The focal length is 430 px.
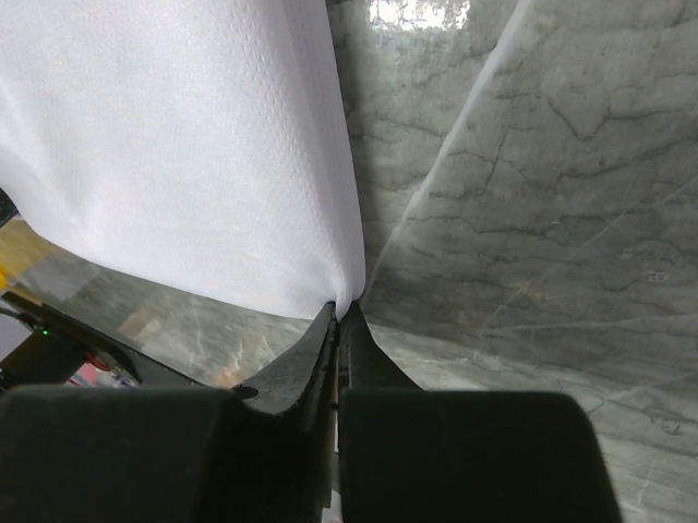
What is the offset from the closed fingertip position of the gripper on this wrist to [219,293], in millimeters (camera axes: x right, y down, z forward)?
(-50, -5, 21)

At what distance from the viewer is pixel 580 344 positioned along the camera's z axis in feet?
0.360

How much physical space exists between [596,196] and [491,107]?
26 millimetres

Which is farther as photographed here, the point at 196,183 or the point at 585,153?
the point at 196,183

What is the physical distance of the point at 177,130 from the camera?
11.0cm

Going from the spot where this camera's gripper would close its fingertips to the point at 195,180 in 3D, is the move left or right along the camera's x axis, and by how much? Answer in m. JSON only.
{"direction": "left", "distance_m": 0.041}

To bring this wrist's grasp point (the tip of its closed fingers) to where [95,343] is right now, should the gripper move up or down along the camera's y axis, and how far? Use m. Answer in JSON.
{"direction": "down", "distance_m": 0.067}

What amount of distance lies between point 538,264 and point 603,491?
0.240 feet

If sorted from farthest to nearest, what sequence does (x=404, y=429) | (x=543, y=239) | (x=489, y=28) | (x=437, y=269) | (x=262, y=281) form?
(x=262, y=281) → (x=437, y=269) → (x=543, y=239) → (x=489, y=28) → (x=404, y=429)

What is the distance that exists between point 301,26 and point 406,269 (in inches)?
2.65

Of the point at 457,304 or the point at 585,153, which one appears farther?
the point at 457,304

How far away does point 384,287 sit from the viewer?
132 mm

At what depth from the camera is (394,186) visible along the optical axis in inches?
3.95

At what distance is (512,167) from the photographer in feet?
0.272

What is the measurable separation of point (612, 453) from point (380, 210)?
0.114 m

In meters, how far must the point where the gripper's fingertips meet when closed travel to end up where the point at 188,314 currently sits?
0.131

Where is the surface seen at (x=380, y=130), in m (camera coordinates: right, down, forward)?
(0.005, -0.027, 0.091)

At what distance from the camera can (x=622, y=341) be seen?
0.335 ft

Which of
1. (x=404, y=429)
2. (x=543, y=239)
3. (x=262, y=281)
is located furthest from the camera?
(x=262, y=281)

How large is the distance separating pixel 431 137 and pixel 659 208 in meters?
0.043

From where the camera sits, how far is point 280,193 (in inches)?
4.14

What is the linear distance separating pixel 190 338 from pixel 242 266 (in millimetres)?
158

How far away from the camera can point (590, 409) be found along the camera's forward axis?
0.128 m

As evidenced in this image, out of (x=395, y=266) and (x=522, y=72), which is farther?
(x=395, y=266)

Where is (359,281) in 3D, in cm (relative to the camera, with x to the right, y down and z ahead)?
(0.0, 0.7, 12.7)

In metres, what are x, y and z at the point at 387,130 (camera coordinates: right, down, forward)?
(0.006, -0.027, 0.090)

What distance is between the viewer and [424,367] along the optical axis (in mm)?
157
